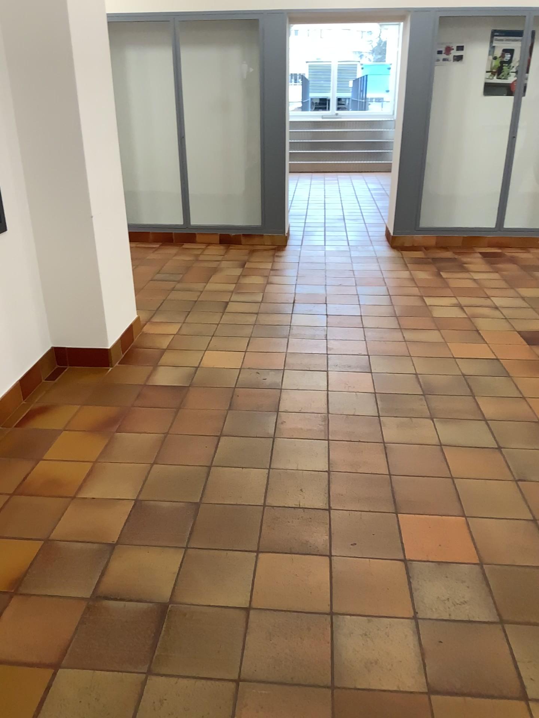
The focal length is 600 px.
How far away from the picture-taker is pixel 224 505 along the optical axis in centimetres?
233

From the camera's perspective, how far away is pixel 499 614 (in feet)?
5.98

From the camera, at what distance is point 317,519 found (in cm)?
225

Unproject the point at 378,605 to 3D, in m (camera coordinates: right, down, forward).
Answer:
(0.34, 0.79, 1.86)

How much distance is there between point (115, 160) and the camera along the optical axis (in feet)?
11.6

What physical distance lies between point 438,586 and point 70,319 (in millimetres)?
2415

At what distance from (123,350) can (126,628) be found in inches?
83.4

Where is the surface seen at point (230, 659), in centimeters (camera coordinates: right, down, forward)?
(-11, 87, 168)

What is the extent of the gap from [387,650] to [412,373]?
6.29ft

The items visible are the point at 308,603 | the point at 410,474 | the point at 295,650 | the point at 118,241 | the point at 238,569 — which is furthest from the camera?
the point at 118,241

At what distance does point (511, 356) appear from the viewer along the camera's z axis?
3.62 m

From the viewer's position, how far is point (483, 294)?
4.75m

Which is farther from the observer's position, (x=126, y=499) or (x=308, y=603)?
(x=126, y=499)

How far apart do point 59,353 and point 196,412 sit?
3.32ft

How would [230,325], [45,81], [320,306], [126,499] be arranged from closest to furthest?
[126,499]
[45,81]
[230,325]
[320,306]

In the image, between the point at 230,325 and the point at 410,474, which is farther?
the point at 230,325

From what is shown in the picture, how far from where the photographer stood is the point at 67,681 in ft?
5.32

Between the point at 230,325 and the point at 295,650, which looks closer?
the point at 295,650

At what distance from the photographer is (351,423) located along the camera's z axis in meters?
2.89

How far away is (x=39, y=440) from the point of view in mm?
2732

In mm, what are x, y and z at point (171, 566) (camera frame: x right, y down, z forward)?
(-329, 730, 2021)

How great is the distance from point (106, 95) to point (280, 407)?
1987 mm

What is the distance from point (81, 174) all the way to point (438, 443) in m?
2.23
